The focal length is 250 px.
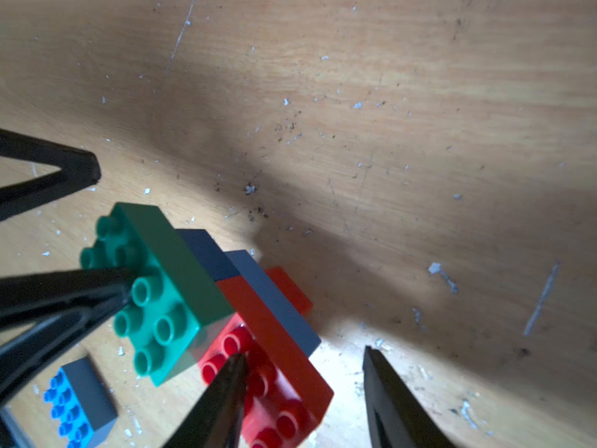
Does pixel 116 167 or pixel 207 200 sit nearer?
pixel 207 200

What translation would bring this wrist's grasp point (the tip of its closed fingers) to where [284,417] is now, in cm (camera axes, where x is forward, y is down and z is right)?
(-1.1, 1.0, -0.5)

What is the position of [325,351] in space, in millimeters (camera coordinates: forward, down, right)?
(143, 68, 15)

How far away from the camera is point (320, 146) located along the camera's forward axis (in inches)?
5.82

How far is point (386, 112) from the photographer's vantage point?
134 mm

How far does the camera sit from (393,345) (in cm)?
12.9

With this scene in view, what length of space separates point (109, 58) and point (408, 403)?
0.33m

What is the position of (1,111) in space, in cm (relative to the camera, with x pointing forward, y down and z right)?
(32.0, -13.5, -38.4)

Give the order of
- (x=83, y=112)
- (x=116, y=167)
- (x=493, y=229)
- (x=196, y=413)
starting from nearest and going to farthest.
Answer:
(x=196, y=413) → (x=493, y=229) → (x=116, y=167) → (x=83, y=112)

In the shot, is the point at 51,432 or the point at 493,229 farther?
the point at 51,432

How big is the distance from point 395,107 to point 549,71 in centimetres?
6.2

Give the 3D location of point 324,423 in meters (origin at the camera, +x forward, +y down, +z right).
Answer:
(0.142, 0.105, 0.014)

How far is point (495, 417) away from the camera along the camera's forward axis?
0.11 metres

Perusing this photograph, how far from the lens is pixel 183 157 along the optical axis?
0.19 m

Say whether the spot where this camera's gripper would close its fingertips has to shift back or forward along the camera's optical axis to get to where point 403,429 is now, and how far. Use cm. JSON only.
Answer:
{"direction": "back", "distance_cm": 3.6}

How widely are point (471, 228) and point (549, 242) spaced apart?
2.8 centimetres

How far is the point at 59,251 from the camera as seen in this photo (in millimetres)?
259

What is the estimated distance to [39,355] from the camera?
8.0 cm

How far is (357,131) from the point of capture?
0.458ft

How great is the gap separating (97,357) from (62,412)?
0.138 ft

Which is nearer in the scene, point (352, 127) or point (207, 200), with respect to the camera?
point (352, 127)

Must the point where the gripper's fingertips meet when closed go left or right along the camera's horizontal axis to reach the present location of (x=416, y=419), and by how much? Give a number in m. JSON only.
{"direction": "right", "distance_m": 0.029}

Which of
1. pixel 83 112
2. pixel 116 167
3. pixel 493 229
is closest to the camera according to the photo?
pixel 493 229

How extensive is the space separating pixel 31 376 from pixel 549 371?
0.19 meters

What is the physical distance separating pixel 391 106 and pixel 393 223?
0.191ft

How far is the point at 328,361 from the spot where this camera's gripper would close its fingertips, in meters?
0.05

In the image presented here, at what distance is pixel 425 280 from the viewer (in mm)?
124
